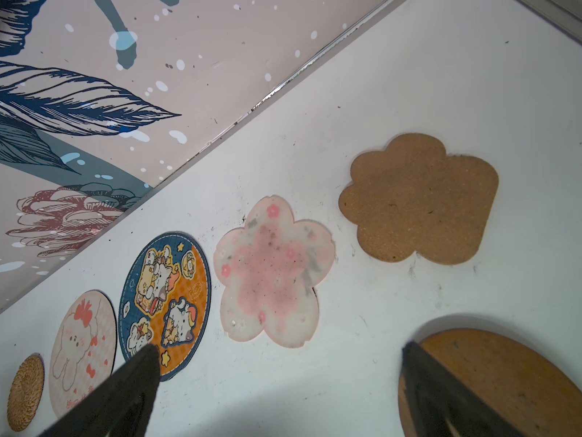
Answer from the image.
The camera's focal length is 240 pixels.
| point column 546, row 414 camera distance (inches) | 6.4 |
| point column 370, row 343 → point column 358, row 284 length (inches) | 1.8 |
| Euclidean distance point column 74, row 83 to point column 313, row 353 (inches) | 15.6 |
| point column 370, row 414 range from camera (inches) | 8.1 |
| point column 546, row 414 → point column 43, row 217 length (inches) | 26.3 |
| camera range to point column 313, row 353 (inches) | 9.3 |
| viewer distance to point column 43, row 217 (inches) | 16.5 |
